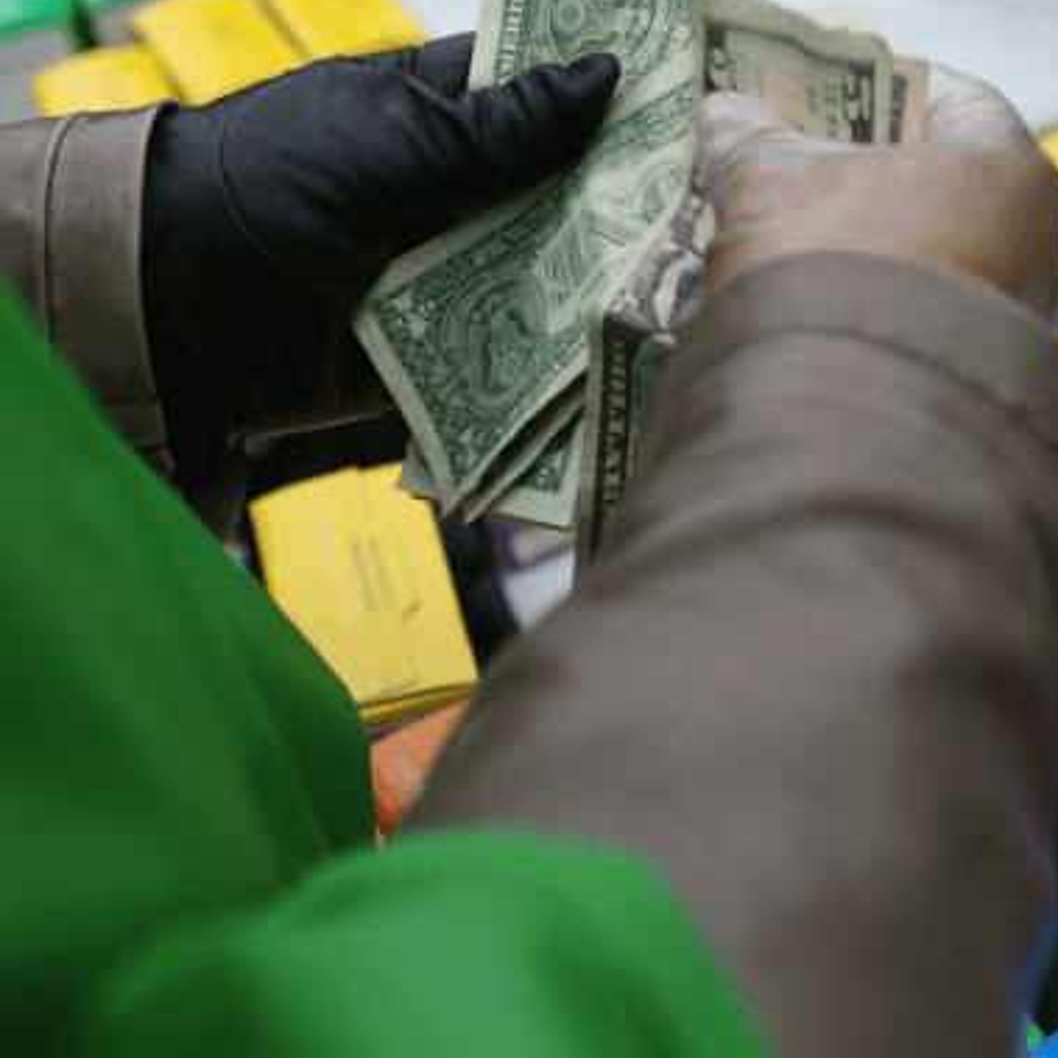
the dollar bill @ 682,244 ↔ the folded dollar bill @ 618,221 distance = 5.2 centimeters
the black glove @ 322,219 grip opening = 8.5 centimeters
